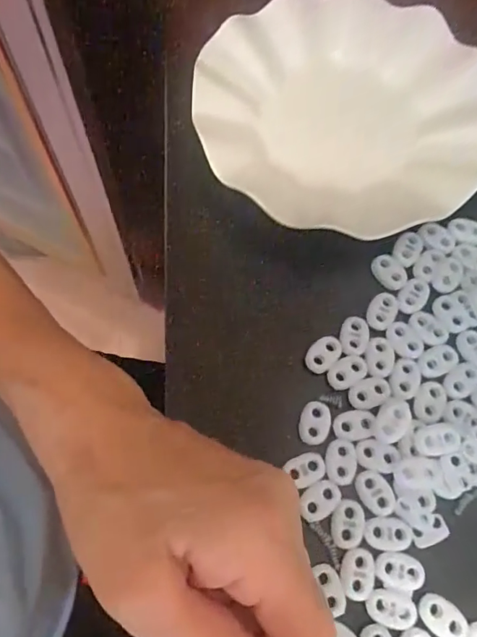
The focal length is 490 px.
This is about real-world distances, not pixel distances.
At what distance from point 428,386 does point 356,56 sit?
23.3 centimetres

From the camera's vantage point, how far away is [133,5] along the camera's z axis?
0.41m

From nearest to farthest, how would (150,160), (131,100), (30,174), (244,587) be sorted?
(244,587) → (131,100) → (150,160) → (30,174)

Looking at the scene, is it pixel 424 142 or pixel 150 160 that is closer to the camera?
pixel 424 142

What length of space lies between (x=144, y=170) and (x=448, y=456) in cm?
56.4

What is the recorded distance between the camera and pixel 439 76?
0.34 meters

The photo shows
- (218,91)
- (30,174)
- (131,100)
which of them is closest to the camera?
(218,91)

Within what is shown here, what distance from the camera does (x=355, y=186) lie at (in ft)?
1.04

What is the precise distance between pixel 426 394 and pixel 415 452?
0.03 m

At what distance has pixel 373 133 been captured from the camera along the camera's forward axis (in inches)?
13.17

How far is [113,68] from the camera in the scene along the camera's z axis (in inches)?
20.27

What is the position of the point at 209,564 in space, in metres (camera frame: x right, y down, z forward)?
(-0.009, 0.075, 0.146)

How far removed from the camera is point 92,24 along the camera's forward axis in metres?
0.45

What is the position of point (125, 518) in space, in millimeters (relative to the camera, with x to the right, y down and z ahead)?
(-36, 63, 151)

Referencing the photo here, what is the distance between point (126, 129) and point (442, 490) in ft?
1.78

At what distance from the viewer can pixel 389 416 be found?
0.825ft

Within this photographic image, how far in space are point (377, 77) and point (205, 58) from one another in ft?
0.38

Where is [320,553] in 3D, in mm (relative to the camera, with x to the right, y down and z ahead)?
(39, 112, 233)

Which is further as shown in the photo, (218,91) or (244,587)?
(218,91)

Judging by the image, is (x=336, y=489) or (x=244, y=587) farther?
(x=336, y=489)

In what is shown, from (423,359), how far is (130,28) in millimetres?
378

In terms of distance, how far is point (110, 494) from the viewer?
0.15 meters

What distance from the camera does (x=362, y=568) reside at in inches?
9.05
